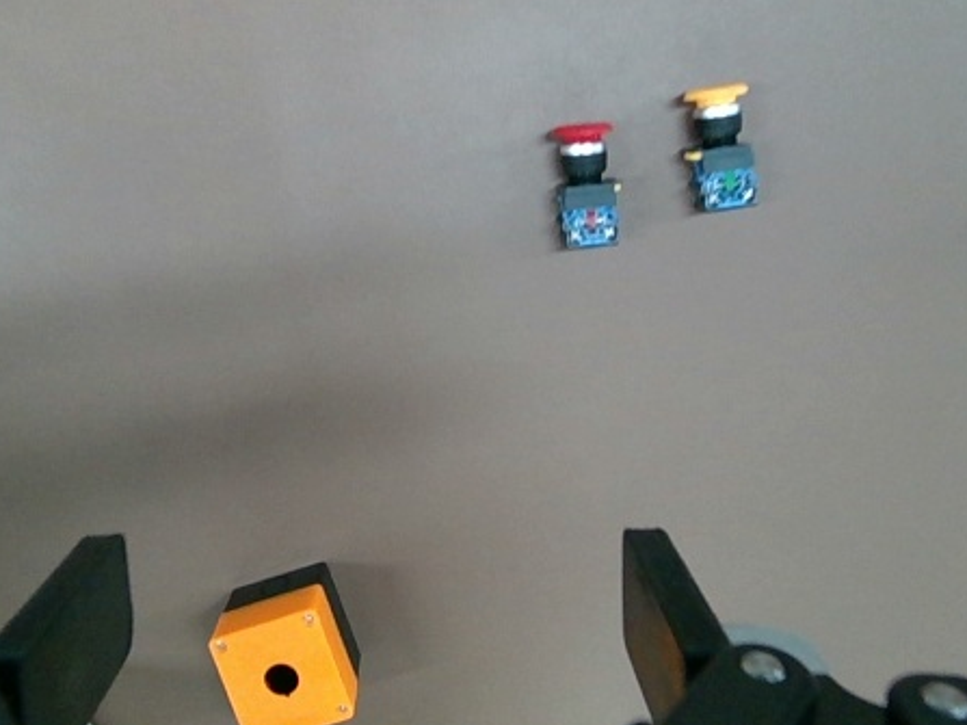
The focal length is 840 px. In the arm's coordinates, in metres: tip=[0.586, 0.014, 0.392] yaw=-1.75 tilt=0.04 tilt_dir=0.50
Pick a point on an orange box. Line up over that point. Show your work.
Orange box: at (286, 682)
Spot straight below the gripper: (422, 278)
Error right in the image ≈ -0.090 m
Error up in the image ≈ -0.250 m
Image right, in the arm's axes = (cos(yaw), sin(yaw)) = (cos(-1.75), sin(-1.75)) = (-0.178, -0.984)
Image up, in the arm's axes = (-sin(yaw), cos(yaw)) = (0.984, -0.178)
Move = error right * image right + error up * image up = -0.090 * (-0.178, -0.984) + (-0.250) * (0.984, -0.178) = (-0.230, 0.133) m
New position = tip + move = (0.586, 0.014) + (-0.230, 0.133) = (0.356, 0.147) m
Length of the move = sqrt((-0.230)^2 + 0.133^2) = 0.266 m
Lined up before the move (within 0.02 m)? 0.266 >= 0.02, so no
